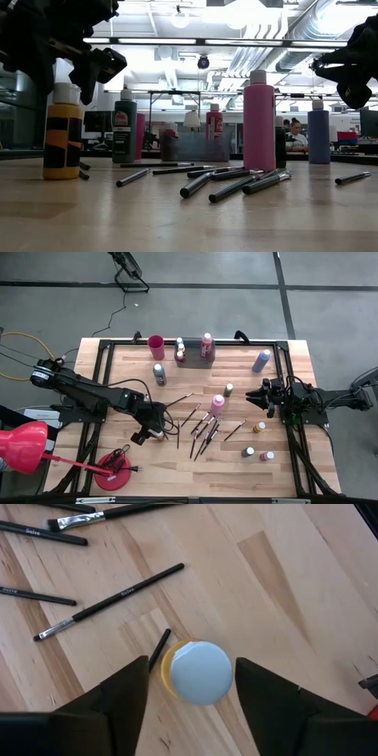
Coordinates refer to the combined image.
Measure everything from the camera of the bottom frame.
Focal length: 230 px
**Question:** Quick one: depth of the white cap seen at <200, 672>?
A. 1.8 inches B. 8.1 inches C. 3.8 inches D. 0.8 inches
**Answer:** C

